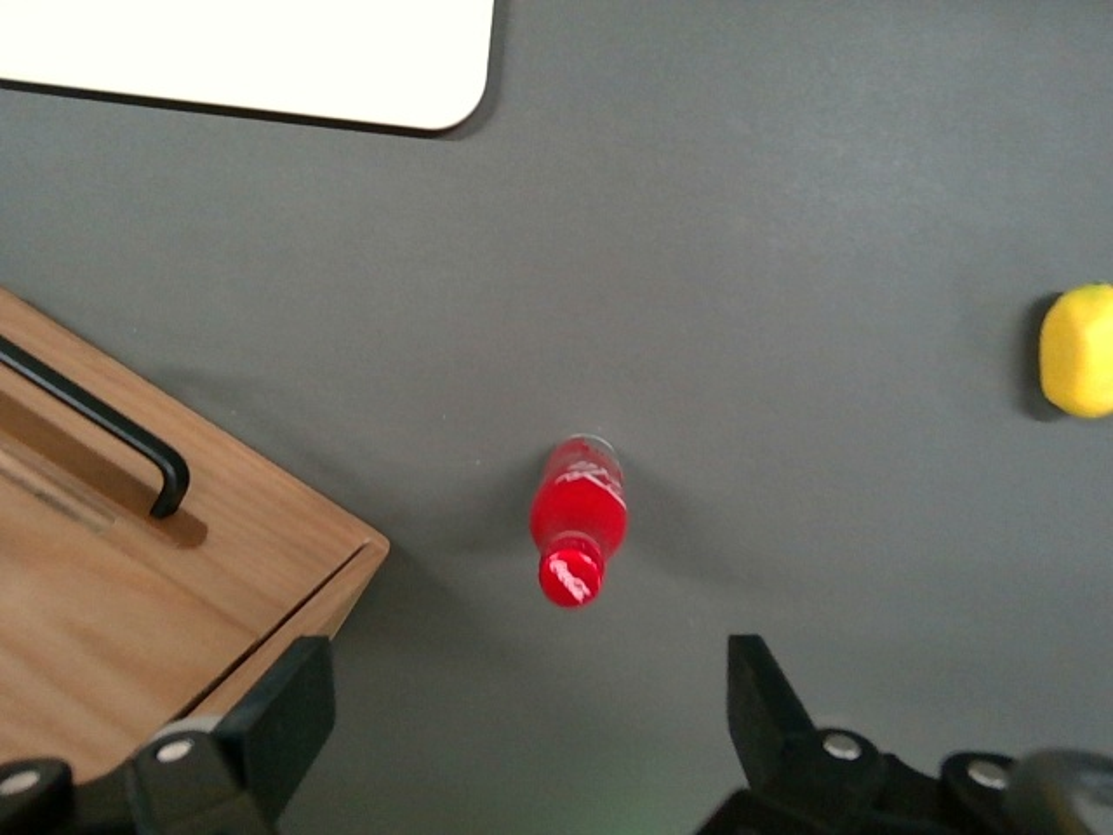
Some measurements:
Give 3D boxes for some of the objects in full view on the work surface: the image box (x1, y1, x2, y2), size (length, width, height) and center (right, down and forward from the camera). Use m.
- red soda bottle: [530, 435, 628, 607], [0.047, 0.040, 0.189], [0.013, 0.043, 0.372] m

